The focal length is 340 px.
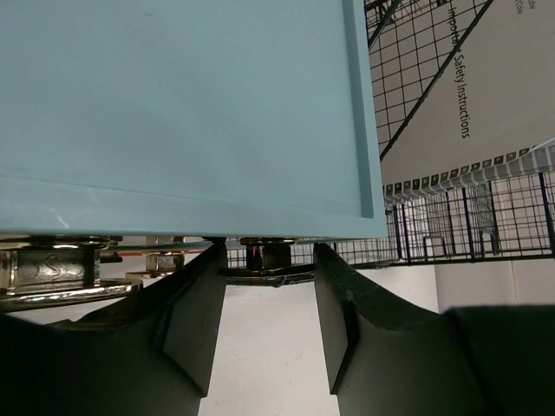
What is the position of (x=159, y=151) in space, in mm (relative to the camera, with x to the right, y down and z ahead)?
(-24, -12, 67)

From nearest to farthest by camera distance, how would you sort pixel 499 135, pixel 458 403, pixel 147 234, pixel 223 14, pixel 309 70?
pixel 458 403, pixel 147 234, pixel 223 14, pixel 309 70, pixel 499 135

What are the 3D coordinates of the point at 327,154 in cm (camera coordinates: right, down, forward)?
(1.7, -2.1, 12.2)

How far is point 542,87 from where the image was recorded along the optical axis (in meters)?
0.23

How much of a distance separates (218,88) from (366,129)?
0.269ft

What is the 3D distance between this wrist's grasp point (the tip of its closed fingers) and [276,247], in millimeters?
23

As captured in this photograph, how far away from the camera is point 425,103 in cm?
29.2

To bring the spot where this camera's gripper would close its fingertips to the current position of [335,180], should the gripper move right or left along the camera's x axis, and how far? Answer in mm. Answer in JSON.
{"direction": "right", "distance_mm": 26}

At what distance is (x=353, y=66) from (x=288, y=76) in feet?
0.18

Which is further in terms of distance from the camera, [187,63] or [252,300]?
[252,300]

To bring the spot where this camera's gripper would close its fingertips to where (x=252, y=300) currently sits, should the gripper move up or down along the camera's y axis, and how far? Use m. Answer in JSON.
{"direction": "down", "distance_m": 0.058}

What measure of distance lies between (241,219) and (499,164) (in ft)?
0.76

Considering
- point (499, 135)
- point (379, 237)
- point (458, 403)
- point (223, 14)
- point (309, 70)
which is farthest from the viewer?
point (499, 135)

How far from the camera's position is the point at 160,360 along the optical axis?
0.235ft

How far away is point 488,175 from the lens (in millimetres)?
245

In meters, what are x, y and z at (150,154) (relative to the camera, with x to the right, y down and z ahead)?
(-0.025, -0.011, 0.065)

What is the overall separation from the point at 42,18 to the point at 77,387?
0.06m

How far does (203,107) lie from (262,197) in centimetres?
2.7

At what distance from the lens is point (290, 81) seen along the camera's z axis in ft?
0.36

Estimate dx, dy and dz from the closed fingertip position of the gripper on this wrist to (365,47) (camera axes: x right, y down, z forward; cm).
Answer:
(4.6, -9.4, 0.8)

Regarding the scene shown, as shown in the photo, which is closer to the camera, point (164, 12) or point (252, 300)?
point (164, 12)

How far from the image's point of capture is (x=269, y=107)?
0.10 m

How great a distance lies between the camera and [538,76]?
239 millimetres

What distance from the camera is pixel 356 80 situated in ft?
0.48

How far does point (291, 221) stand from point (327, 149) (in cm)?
3.8

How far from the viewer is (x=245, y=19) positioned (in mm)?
95
